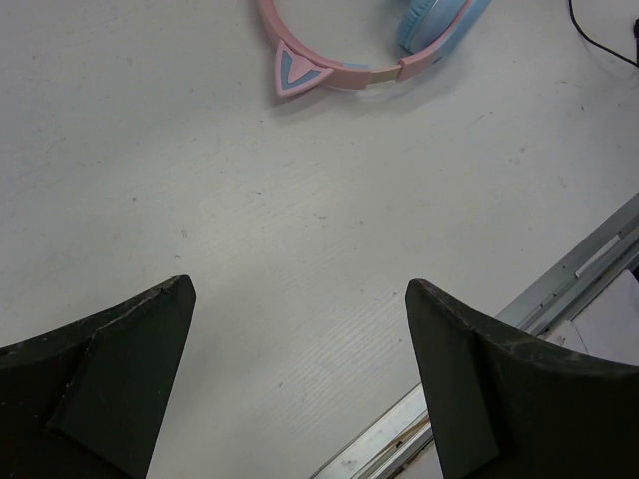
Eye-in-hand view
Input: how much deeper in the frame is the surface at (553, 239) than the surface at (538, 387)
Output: 12.2in.
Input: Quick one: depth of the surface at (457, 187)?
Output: 14.2in.
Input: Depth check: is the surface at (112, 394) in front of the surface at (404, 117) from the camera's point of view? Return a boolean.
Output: True
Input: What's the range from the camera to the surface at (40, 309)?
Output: 10.5in.
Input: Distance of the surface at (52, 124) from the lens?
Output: 11.6in.
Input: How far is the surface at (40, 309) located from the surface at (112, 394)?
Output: 8.8in.
